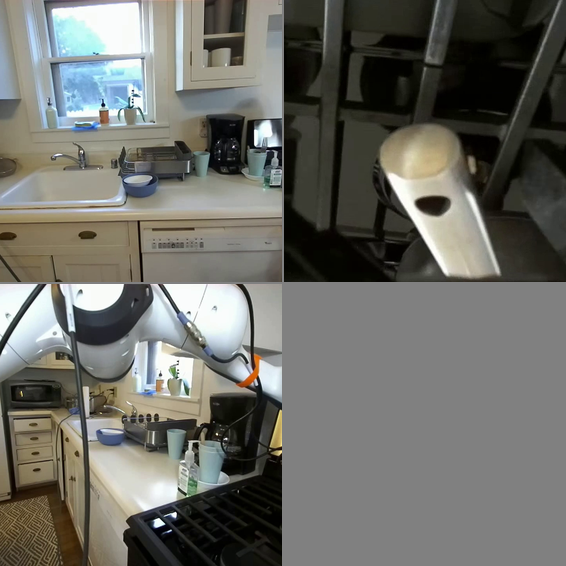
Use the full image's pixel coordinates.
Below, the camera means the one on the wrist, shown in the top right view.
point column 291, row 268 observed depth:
94 mm
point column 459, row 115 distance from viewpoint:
292 mm
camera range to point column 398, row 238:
442 mm
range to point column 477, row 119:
293 mm
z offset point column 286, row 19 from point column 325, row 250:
175 mm
